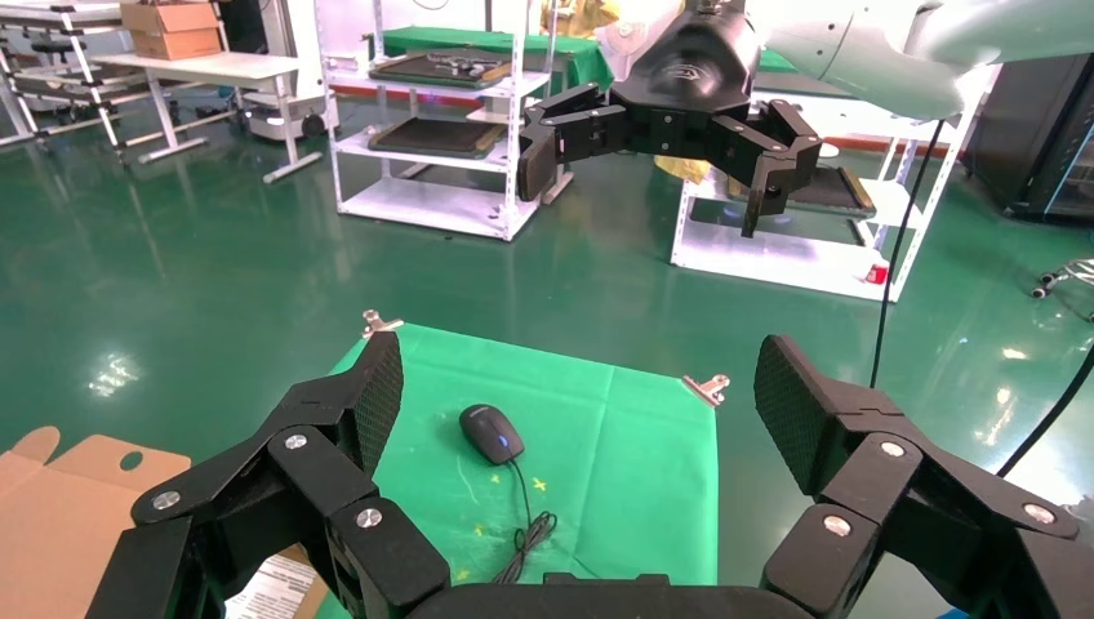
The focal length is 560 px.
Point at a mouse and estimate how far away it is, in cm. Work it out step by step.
Pixel: (492, 435)
Endpoints: (469, 407), (512, 459)
Size in the image = √((512 − 469)² + (459 − 407)²) = 67 px
Physical size ≈ 8.8 cm
Distance from the camera = focal length × physical size / size in the image = 560 × 8.8 / 67 = 73.6 cm
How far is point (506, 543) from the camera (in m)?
0.622
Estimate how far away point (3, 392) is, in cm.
172.0
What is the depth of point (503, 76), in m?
2.339
